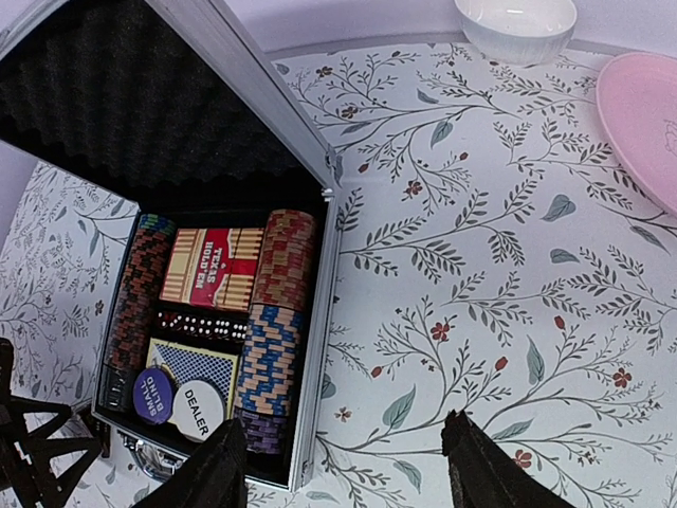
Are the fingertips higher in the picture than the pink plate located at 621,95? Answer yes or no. No
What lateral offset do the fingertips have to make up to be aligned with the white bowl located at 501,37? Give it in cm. Right by 13.2 cm
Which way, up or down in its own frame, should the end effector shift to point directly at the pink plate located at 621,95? Up
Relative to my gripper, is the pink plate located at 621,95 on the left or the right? Right
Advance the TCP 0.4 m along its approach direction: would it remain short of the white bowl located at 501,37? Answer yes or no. No
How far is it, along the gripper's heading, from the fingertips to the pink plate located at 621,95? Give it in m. Around 0.213 m
